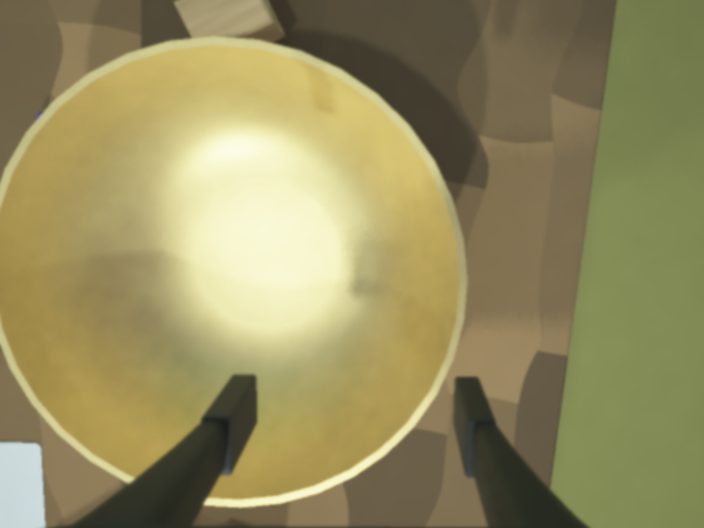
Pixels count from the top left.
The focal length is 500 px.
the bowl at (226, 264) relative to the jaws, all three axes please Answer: 7 centimeters left; 2 centimeters up; 11 centimeters forward
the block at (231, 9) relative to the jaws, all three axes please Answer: 6 centimeters left; 14 centimeters up; 8 centimeters forward
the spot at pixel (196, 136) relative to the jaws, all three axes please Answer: 8 centimeters left; 9 centimeters up; 9 centimeters forward
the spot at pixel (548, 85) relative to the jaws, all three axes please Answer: 9 centimeters right; 11 centimeters up; 11 centimeters forward
